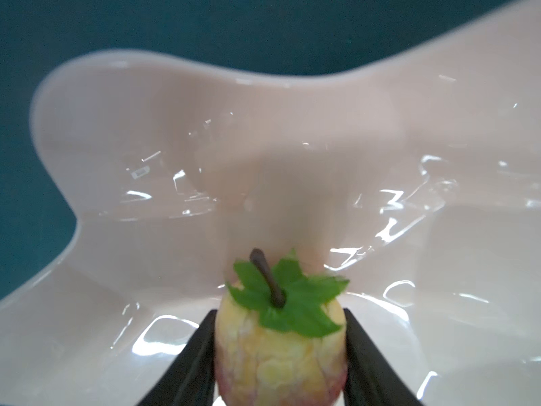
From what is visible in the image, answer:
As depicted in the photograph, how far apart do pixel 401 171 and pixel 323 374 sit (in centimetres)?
6.3

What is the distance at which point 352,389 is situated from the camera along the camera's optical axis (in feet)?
0.252

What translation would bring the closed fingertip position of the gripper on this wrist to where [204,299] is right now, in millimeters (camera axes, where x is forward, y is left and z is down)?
(27, 37, -2)

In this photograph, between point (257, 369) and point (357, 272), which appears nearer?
point (257, 369)

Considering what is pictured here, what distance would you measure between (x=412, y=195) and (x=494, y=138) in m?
0.027

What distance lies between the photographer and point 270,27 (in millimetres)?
84

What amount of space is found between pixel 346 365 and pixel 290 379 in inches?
0.86

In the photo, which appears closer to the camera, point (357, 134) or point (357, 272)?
point (357, 134)

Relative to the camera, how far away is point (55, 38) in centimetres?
10.7

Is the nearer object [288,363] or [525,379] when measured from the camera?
[288,363]

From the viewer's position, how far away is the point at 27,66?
0.369 feet

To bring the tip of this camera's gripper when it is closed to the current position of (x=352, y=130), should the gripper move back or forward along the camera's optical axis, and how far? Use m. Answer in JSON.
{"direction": "back", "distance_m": 0.024}

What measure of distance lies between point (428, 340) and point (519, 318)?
1.34 inches

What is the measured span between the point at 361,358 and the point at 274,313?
33 millimetres

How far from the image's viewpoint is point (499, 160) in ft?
0.226

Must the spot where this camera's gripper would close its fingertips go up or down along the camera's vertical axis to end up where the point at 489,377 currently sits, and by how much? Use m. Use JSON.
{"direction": "down", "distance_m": 0.024}

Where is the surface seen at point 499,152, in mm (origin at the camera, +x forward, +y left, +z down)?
(67, -71, -15)

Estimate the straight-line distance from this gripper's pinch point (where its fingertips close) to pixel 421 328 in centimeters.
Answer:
6.6

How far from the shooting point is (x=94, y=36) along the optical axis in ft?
0.327

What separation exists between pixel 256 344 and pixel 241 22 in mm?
105

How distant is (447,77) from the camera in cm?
6.0

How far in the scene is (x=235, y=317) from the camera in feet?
0.230

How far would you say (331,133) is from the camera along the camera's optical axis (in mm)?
72

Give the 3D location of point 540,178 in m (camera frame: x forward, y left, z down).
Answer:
(0.068, -0.085, -0.007)

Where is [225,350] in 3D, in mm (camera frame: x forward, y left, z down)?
(70, 14, 42)
